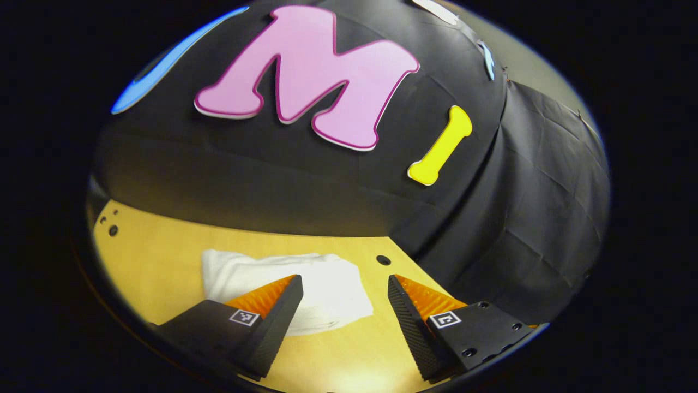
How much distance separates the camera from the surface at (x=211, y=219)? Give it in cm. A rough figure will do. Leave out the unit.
34
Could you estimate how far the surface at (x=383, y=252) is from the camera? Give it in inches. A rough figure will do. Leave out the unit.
24
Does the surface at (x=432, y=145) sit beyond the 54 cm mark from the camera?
no
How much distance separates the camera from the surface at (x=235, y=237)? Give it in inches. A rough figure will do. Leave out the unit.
15
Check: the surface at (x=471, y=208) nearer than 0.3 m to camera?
no
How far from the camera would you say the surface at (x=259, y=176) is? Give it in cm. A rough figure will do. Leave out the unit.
31
